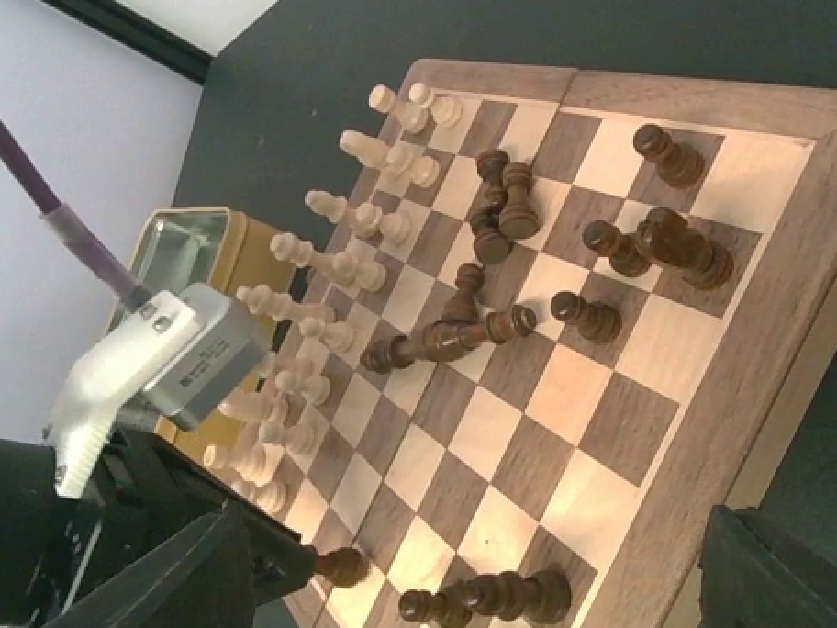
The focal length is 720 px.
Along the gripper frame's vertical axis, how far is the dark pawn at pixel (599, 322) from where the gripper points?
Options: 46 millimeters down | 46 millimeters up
46 millimeters down

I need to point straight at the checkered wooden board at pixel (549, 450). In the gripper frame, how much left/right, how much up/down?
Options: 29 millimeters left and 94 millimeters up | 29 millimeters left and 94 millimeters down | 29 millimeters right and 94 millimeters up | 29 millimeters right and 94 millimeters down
29 millimeters right and 94 millimeters down

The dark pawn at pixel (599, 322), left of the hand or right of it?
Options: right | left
right

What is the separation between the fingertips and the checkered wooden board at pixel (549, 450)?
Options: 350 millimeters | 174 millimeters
174 millimeters

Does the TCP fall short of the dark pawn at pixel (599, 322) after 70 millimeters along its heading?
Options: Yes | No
Yes

